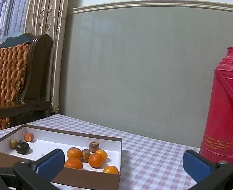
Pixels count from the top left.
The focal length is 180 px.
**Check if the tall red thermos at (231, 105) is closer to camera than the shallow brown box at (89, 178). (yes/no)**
no

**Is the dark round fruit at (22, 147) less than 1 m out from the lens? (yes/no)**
yes

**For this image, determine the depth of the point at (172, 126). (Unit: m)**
approx. 0.699 m

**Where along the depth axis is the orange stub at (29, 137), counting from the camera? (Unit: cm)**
approx. 52.4 cm

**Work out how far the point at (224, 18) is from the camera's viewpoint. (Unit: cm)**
approx. 57.6 cm

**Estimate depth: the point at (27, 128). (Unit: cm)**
approx. 55.5 cm

